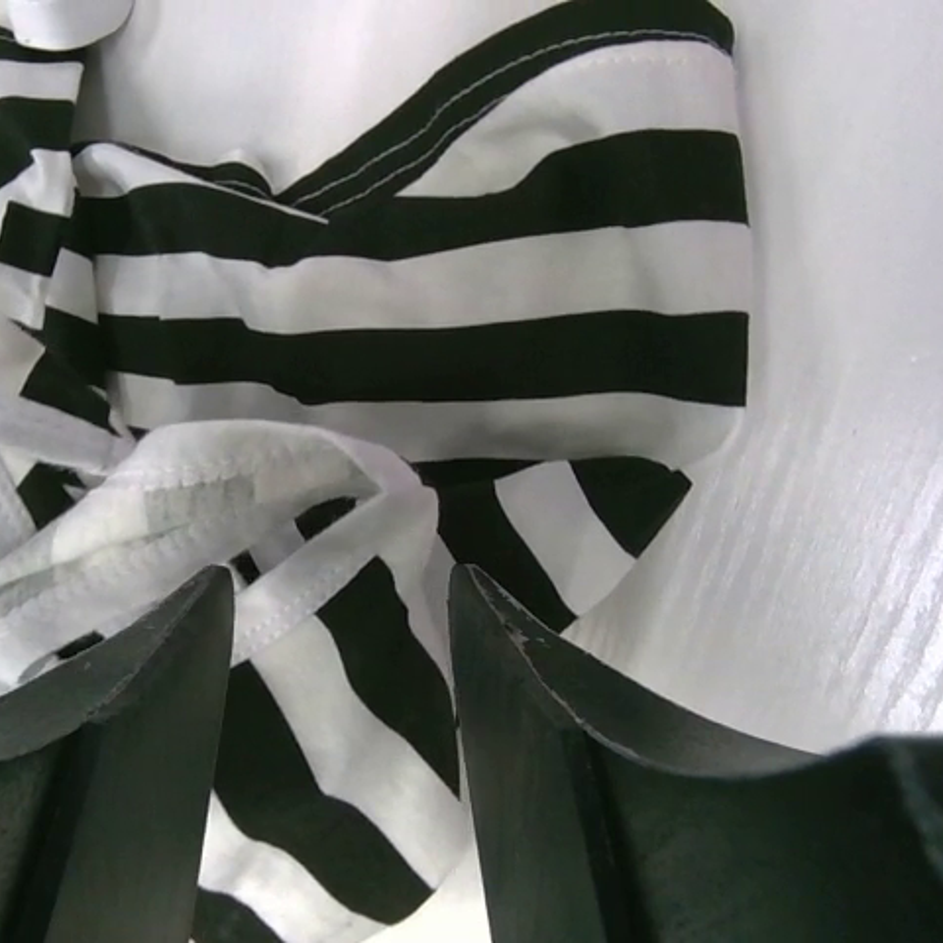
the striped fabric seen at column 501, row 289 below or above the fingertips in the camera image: above
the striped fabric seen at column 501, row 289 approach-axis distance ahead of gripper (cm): 7.7
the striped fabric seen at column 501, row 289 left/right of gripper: right
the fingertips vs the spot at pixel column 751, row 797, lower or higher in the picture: higher
